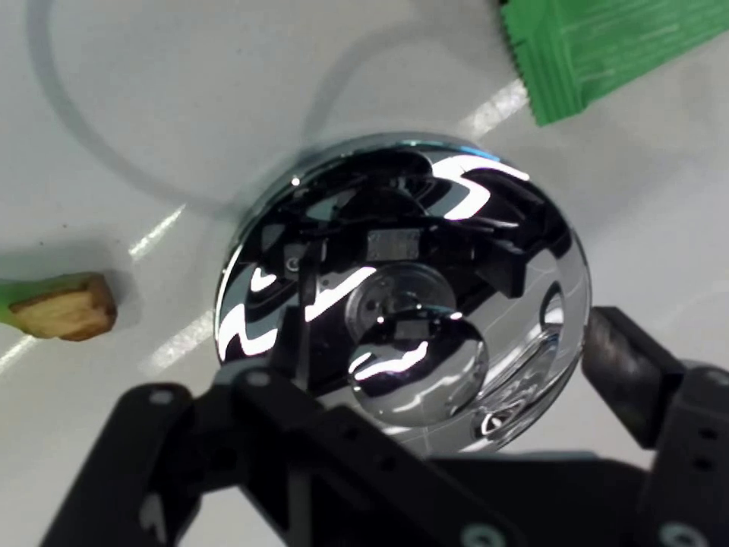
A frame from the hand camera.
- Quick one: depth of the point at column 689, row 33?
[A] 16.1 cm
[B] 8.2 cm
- A
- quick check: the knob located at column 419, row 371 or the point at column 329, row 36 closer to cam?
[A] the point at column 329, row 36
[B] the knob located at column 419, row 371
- A
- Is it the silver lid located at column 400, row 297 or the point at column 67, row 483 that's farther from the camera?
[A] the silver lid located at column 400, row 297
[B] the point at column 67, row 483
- B
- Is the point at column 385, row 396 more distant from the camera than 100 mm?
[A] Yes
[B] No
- A
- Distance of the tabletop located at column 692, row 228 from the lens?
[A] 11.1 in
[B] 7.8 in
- B
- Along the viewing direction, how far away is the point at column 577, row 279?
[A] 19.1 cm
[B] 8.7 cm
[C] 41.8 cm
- A
